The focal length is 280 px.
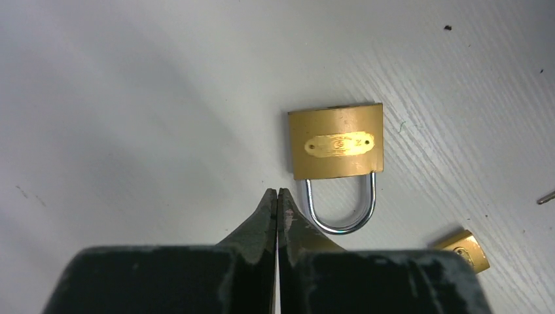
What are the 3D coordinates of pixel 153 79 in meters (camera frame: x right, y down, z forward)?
(-0.095, -0.058, 0.208)

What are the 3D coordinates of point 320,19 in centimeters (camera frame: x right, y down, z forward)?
(2.7, -9.6, 19.5)

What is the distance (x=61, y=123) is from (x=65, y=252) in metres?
0.115

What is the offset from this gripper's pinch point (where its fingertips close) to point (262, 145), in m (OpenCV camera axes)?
(-0.013, -0.028, 0.068)

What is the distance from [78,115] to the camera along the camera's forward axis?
0.711 ft

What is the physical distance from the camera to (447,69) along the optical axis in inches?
7.88

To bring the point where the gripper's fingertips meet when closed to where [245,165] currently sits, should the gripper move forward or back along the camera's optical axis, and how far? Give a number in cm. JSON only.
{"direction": "forward", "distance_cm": 7.2}

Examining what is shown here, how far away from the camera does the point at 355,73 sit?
0.665 ft

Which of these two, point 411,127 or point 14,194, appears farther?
point 14,194

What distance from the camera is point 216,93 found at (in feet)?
0.687

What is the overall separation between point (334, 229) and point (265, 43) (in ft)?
0.500

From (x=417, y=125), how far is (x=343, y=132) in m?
0.059

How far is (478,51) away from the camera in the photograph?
7.74 inches

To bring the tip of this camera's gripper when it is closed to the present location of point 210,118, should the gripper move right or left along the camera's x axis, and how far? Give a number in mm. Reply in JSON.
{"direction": "left", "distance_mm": 52}

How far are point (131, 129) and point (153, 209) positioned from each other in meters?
0.067

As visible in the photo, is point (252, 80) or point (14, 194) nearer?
point (252, 80)

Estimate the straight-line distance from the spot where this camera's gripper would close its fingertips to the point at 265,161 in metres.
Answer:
0.074

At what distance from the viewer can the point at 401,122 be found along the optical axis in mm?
210

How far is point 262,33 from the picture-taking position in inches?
7.81

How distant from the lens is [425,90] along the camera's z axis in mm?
204

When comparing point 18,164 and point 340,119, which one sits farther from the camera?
point 18,164

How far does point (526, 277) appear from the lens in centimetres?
23.8

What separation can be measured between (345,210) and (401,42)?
13.1 cm

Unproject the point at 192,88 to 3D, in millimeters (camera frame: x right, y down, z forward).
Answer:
(-66, -51, 209)

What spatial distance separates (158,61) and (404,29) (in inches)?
6.94
